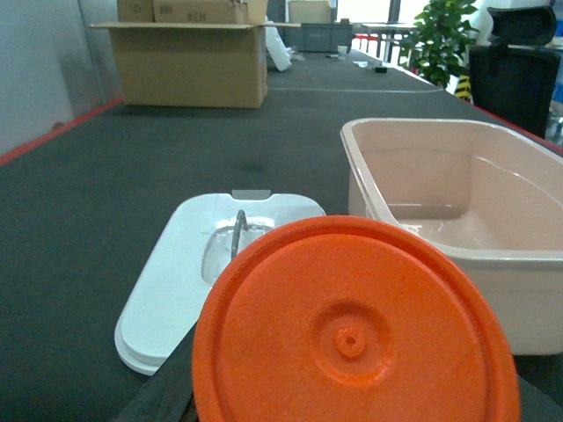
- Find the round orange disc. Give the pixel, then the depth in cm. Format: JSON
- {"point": [352, 326], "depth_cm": 7}
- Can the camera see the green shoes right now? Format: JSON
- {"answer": false}
